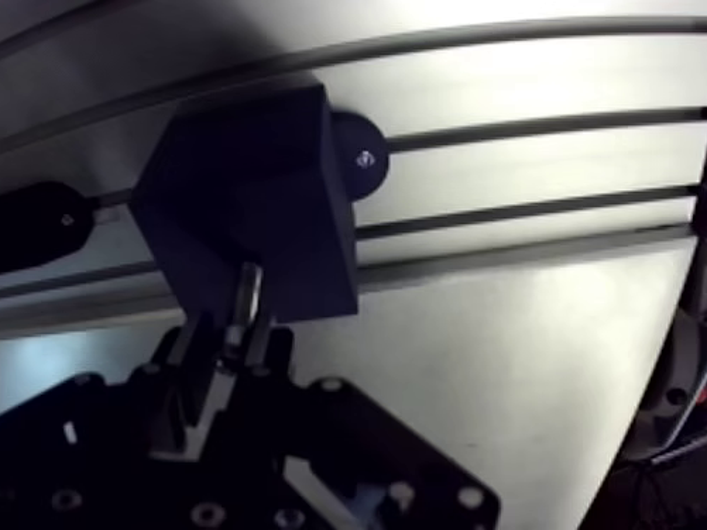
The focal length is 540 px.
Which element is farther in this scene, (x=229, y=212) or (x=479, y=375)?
(x=479, y=375)

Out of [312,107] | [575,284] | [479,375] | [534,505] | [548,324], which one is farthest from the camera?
[534,505]

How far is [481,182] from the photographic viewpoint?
10.52 inches

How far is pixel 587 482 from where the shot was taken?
1.585 feet

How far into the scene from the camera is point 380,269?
30.3 cm

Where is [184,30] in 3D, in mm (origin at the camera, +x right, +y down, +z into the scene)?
(-72, -102, 210)

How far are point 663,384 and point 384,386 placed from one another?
0.222 metres

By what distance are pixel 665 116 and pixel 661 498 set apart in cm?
241.3

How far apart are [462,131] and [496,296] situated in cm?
10.3

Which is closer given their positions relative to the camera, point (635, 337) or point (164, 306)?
point (164, 306)

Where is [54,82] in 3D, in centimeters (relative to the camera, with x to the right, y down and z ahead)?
(-14.3, -8.9, 22.1)

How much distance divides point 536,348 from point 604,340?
50mm

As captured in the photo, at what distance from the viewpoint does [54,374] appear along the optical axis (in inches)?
14.09

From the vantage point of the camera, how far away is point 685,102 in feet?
0.757

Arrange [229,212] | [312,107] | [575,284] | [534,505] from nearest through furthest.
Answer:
[229,212], [312,107], [575,284], [534,505]

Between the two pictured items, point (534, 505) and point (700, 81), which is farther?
point (534, 505)

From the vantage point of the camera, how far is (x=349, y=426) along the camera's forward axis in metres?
0.112

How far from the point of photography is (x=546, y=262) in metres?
0.291

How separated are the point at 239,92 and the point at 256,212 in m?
0.072

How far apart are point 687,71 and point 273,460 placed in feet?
0.844

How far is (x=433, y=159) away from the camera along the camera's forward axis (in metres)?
0.258

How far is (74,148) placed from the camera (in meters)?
0.246

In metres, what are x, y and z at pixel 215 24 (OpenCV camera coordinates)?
(-0.058, -0.103, 0.209)
